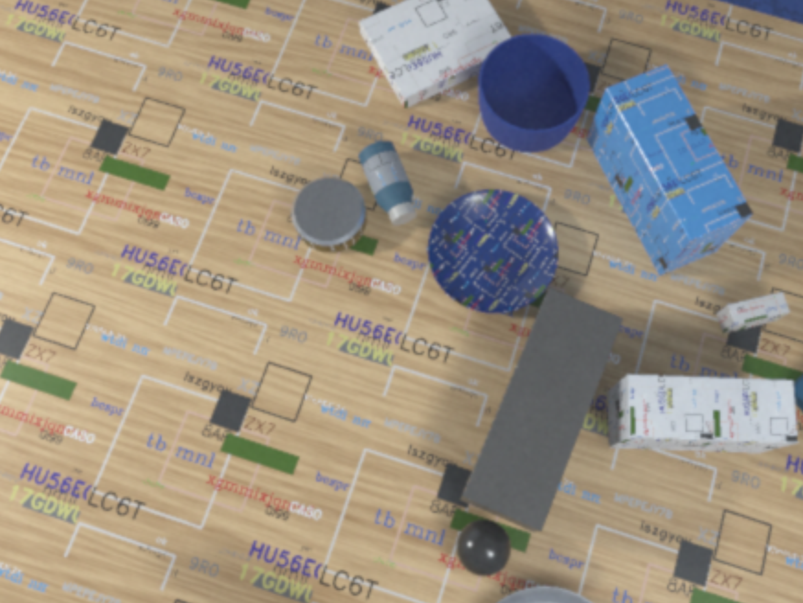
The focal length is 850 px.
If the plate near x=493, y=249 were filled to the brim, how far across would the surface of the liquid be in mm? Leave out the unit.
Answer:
149
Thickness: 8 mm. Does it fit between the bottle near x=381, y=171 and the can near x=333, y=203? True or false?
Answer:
True
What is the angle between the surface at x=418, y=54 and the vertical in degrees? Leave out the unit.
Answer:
90
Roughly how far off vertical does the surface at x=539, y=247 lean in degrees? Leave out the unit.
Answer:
64
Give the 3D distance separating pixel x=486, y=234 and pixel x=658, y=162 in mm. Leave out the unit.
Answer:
218
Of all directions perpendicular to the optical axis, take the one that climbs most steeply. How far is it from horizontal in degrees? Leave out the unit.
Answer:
16
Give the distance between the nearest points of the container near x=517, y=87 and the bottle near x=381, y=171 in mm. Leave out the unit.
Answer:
112
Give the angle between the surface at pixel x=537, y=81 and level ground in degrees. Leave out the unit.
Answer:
1
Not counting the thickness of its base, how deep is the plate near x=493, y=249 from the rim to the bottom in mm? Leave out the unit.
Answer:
17
